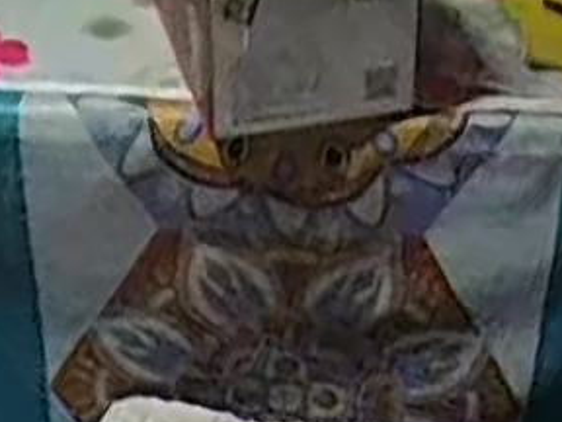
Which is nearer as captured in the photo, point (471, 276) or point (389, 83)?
point (389, 83)

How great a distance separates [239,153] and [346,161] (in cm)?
6.2

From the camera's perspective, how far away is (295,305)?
0.866 metres

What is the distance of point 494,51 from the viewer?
2.744 feet

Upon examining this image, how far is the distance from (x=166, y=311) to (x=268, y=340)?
0.069 metres

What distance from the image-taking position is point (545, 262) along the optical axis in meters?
0.857

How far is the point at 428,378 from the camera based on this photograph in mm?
896

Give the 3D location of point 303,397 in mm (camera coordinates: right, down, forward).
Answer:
(15, 123, 910)

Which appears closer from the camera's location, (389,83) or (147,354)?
(389,83)

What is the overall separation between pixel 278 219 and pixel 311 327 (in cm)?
9.2

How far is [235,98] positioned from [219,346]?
203 millimetres

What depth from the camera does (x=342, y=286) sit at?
33.65 inches

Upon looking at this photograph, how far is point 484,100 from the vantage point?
31.23 inches

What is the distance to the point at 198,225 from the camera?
82.3 cm

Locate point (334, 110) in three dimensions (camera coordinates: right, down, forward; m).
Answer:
(0.030, -0.056, 0.764)

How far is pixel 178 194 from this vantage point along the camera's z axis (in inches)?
31.68

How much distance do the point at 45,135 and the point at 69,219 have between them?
0.214ft

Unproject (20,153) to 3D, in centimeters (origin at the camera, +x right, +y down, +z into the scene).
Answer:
(-15.0, -3.3, 78.8)

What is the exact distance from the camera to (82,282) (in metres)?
0.856

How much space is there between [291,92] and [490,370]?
258 mm

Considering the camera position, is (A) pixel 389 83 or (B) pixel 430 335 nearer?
(A) pixel 389 83
